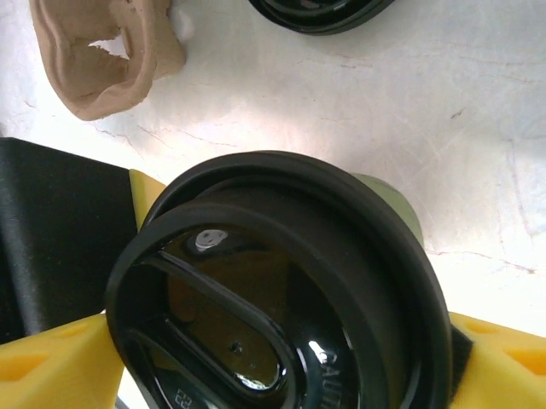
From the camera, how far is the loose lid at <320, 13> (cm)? 14 cm
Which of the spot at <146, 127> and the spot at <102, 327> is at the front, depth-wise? the spot at <102, 327>
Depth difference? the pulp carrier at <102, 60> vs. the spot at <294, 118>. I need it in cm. 4 cm
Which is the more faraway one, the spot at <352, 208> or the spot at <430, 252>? the spot at <430, 252>
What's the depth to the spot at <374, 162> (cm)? 17 cm
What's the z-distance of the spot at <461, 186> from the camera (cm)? 15 cm
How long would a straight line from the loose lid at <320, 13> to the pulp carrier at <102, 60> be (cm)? 16 cm
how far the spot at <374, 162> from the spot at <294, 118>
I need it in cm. 5 cm
